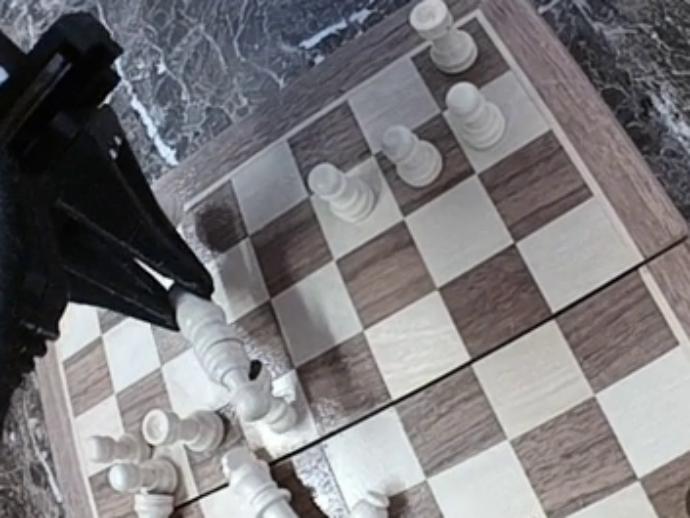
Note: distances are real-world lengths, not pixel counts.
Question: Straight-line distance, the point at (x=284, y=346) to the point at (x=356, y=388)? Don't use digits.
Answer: Three centimetres.

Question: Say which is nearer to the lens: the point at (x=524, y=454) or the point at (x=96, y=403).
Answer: The point at (x=524, y=454).

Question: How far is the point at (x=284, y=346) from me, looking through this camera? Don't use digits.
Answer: Twenty-five centimetres.

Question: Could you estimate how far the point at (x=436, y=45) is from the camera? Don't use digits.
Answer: Twenty-four centimetres.

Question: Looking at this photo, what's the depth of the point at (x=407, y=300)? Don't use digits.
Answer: Twenty-three centimetres.

